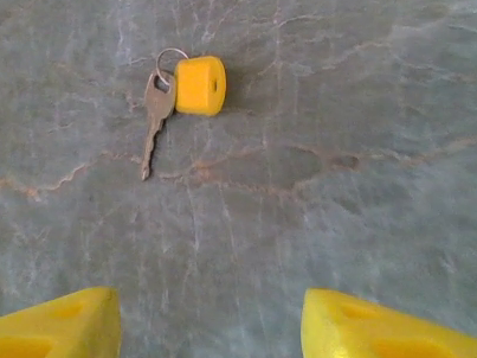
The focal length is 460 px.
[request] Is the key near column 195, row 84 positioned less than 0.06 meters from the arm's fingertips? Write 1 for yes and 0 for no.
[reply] 0
